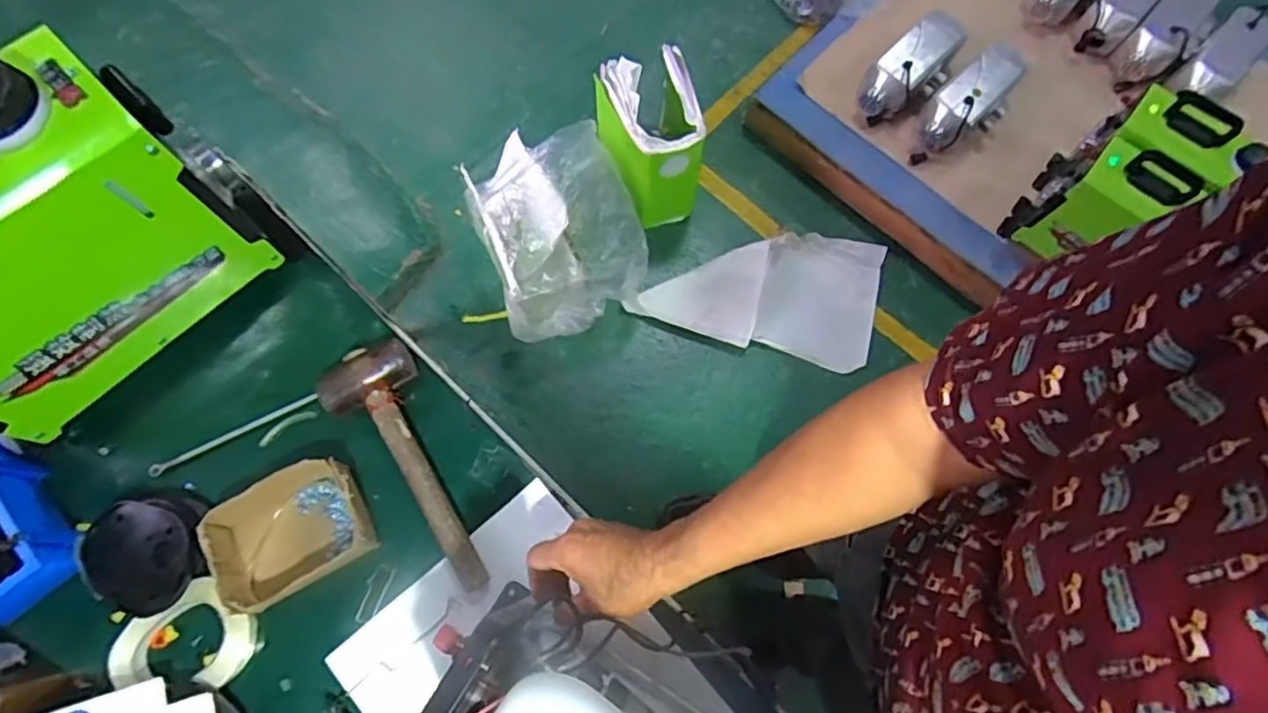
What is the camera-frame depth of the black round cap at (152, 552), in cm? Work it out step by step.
Opposite edges: (77, 557), (204, 558)
Physical size across the line of sight ≈ 12.7 cm
Size in pixels = √((204 − 77)² + (558 − 557)²) = 127 px
Focal length ≈ 630 px
Depth = focal length × physical size / size in pixels = 630 × 12.7 / 127 = 63.0 cm
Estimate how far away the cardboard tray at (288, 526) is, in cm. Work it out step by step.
Opposite edges: (211, 576), (362, 492)
Physical size across the line of sight ≈ 17.4 cm
Size in pixels = √((362 − 211)² + (576 − 492)²) = 173 px
Depth = focal length × physical size / size in pixels = 630 × 17.4 / 173 = 63.4 cm
